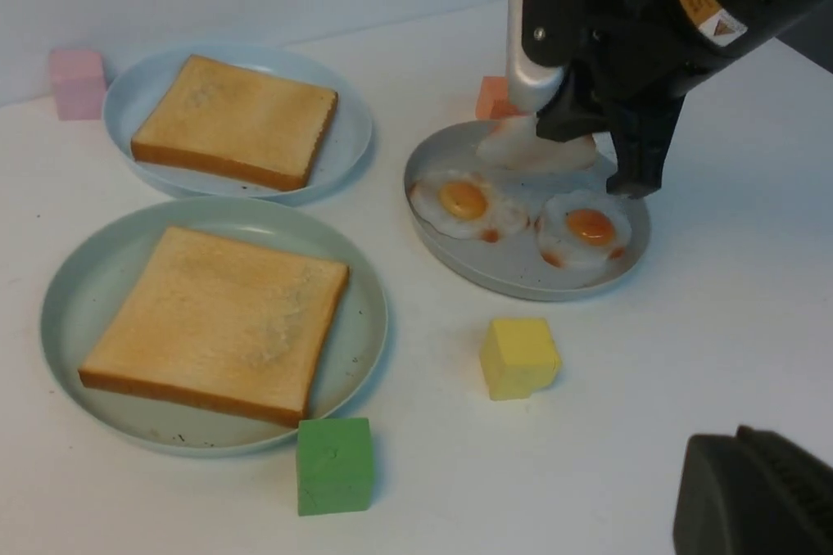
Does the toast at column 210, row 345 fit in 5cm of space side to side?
no
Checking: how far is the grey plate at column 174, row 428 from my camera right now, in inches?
14.9in
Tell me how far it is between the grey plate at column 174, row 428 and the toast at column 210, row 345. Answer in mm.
46mm
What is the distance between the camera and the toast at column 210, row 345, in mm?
384mm
